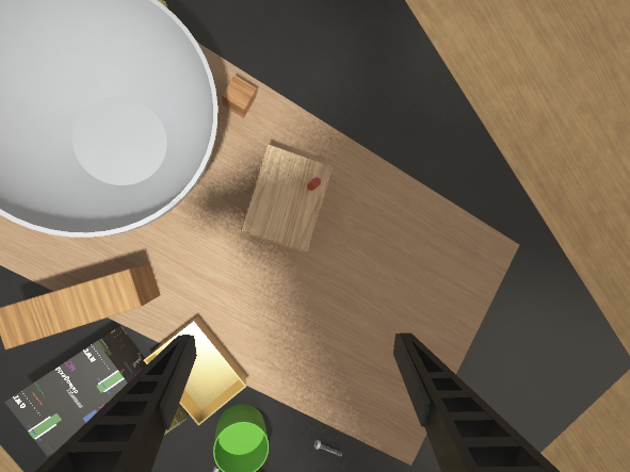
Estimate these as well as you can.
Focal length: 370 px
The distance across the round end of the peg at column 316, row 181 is 10 mm.
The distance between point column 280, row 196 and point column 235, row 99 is 128 mm.
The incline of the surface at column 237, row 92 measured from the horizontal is 0°.
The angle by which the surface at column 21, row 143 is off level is 55°.
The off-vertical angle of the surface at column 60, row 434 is 90°.
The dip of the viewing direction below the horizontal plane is 78°.
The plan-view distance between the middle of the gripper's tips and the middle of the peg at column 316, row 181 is 127 mm.
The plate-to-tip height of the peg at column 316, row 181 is 31 mm.
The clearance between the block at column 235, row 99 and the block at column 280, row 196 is 52 mm.
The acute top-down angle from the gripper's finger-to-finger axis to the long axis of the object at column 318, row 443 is 26°.
